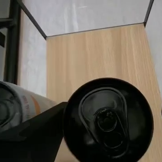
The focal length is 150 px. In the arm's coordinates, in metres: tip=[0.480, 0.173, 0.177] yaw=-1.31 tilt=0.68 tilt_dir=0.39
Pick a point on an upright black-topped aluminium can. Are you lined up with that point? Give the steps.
Upright black-topped aluminium can: at (107, 118)
Spot straight below the gripper: (114, 107)
Offset right in the picture ≈ -0.004 m
Offset up in the picture ≈ -0.009 m
Picture right, in the arm's axes = (cos(yaw), sin(yaw)) = (cos(-1.31), sin(-1.31)) = (0.258, -0.966)
Picture up, in the arm's axes = (-sin(yaw), cos(yaw)) = (0.966, 0.258)
Move = offset right * picture right + offset up * picture up = -0.004 * (0.258, -0.966) + (-0.009) * (0.966, 0.258) = (-0.010, 0.002) m
Goal = tip + move = (0.480, 0.173) + (-0.010, 0.002) = (0.470, 0.175) m
Length of the move = sqrt((-0.010)^2 + 0.002^2) = 0.010 m
Lined up (within 0.02 m)? 0.010 < 0.02, so yes
